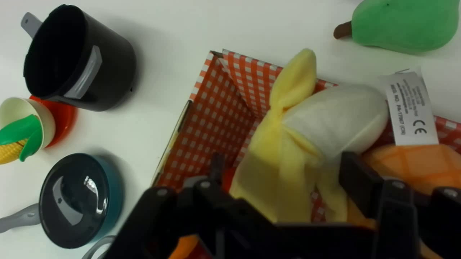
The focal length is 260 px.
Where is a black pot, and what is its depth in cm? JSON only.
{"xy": [117, 68], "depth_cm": 31.2}
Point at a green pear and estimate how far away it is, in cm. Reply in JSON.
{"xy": [403, 25], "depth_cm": 23.1}
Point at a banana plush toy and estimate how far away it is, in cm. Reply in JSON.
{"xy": [264, 147], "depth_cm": 17.4}
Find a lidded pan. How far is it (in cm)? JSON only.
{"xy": [81, 201], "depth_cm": 31.8}
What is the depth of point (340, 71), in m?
0.286
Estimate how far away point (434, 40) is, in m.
0.227
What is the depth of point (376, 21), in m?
0.244
